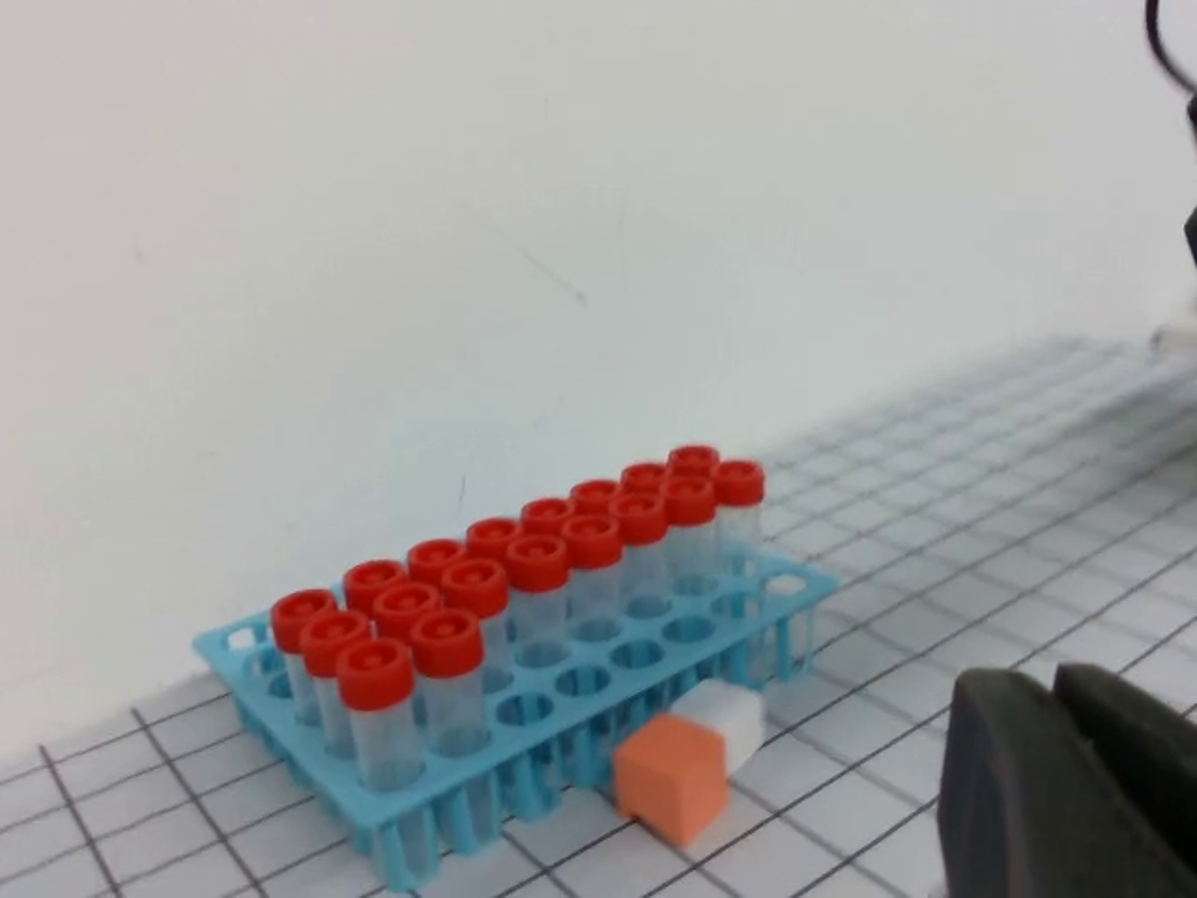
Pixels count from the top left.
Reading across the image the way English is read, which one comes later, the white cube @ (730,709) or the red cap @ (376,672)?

the white cube

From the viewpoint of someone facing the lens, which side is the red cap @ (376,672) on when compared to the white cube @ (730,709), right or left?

right

